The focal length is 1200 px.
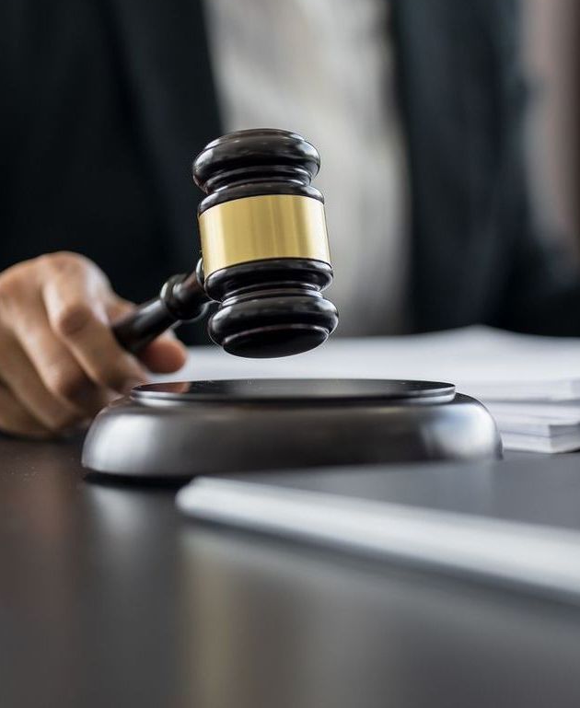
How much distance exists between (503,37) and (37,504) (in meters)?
1.37

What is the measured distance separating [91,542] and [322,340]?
0.51 ft

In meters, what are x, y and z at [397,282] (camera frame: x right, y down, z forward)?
(0.13, -0.09, 1.45)

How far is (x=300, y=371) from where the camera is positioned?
66 cm

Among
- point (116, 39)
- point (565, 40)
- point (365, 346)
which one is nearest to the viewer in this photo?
point (365, 346)

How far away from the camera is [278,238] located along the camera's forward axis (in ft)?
1.33

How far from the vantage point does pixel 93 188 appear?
1234 mm

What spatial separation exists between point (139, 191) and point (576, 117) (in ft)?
4.94

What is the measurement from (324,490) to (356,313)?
3.67 feet

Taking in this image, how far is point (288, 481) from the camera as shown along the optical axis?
0.31 metres

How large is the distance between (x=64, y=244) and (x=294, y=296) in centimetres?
88

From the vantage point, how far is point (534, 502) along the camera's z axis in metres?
0.27

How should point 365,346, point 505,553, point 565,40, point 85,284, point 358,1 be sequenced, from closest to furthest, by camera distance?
point 505,553
point 85,284
point 365,346
point 358,1
point 565,40

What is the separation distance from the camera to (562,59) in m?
2.41

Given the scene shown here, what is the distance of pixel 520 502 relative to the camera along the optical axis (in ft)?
0.88

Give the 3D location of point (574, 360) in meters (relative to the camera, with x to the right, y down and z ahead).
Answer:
(0.15, 0.00, 0.63)

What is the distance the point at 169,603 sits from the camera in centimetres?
22

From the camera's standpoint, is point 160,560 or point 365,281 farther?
point 365,281

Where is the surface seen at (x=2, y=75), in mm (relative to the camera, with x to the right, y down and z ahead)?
(-284, -275, 1203)

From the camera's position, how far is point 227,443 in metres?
0.37

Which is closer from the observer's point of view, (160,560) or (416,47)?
(160,560)

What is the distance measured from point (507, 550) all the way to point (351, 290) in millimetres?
1171

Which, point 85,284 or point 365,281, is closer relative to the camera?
point 85,284
